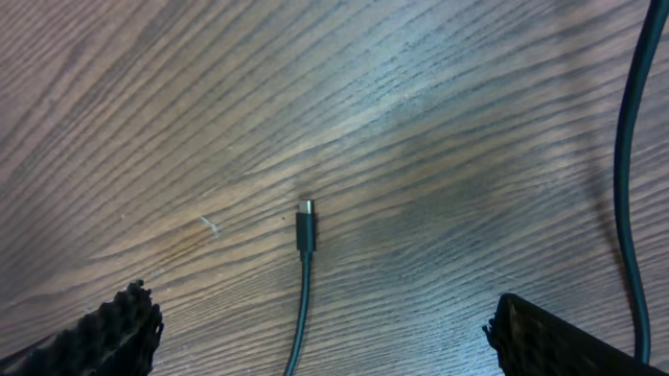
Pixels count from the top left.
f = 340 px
Given the spot at x=551, y=197 and the spot at x=429, y=344, the farther one from the lens is the spot at x=429, y=344.
As the crow flies, the spot at x=503, y=73 to the spot at x=551, y=197 is 62 millimetres.
The distance between the lens and the spot at x=85, y=39 is 205 millimetres.
In camera coordinates, the spot at x=503, y=73 has a depth of 153 millimetres.
